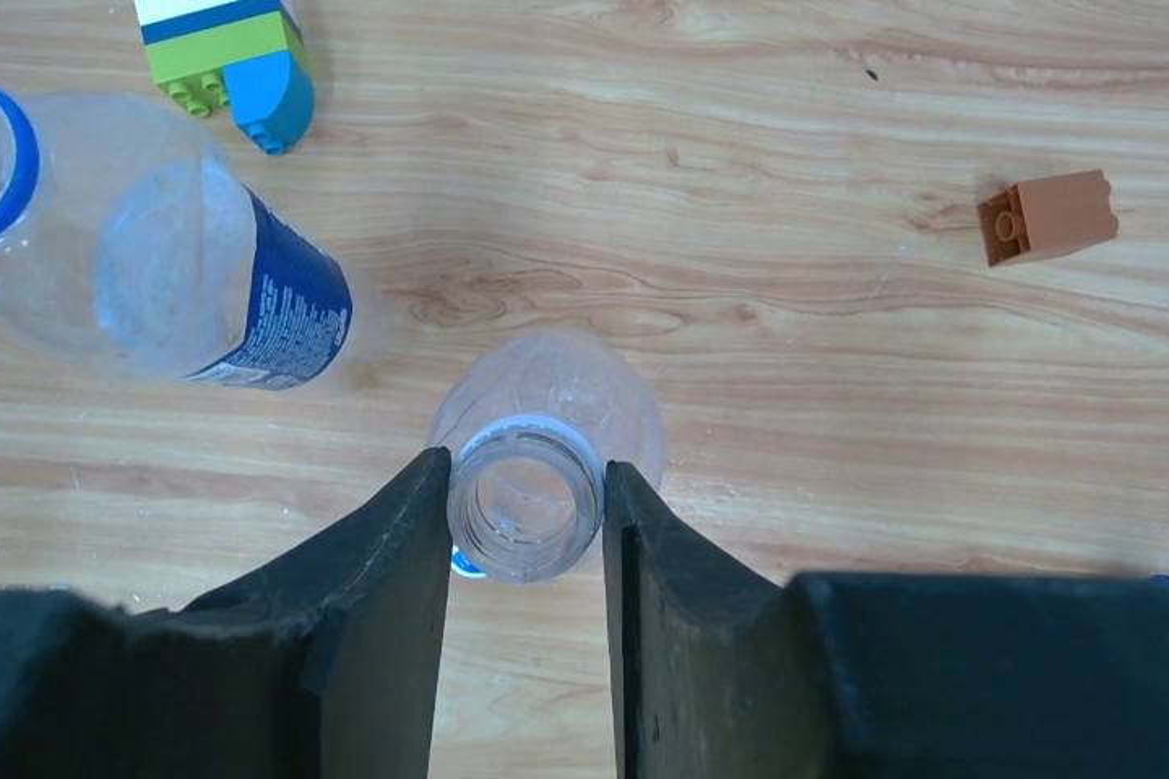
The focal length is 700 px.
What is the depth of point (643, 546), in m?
0.093
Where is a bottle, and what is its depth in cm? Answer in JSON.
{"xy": [73, 202], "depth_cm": 13.6}
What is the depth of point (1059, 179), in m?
0.304
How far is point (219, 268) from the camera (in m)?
0.177
